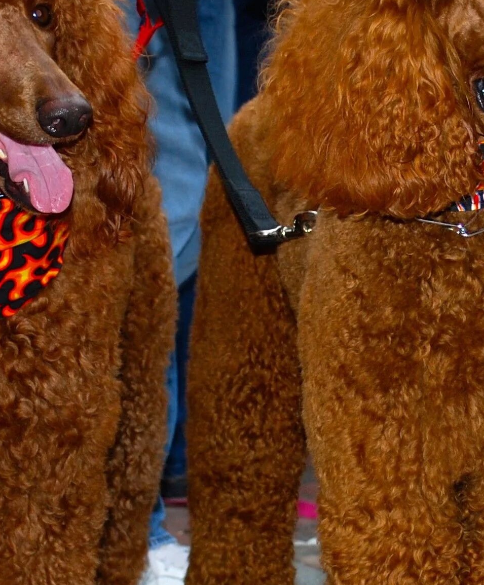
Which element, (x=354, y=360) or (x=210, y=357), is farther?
(x=210, y=357)

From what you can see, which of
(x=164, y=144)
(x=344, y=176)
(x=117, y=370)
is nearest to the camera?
(x=344, y=176)

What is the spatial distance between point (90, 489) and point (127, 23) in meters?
1.17

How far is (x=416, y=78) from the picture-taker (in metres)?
2.34

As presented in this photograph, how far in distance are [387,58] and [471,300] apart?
0.40 m

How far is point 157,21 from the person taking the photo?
11.6 feet

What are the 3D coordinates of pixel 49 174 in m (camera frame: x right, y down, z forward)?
(-0.33, -0.20, 2.63)

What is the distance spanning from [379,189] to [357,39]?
0.77 feet

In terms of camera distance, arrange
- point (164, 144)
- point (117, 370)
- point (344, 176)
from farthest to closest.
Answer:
1. point (164, 144)
2. point (117, 370)
3. point (344, 176)

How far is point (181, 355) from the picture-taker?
5817 millimetres

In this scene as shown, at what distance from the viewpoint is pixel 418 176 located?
7.70 feet

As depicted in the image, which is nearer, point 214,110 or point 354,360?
point 354,360

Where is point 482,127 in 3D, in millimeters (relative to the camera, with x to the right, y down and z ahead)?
(377, -258, 2423)

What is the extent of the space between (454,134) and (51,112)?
0.66m

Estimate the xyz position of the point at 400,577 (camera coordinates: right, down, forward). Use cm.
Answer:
(25, 45, 243)

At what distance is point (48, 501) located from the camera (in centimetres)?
269

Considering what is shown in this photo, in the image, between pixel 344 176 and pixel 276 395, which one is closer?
pixel 344 176

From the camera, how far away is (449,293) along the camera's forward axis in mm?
2406

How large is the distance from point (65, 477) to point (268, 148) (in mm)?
697

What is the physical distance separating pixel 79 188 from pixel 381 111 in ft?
2.13

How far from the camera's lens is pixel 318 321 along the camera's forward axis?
2.52 metres

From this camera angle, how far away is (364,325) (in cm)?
244

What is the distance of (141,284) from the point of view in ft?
10.3
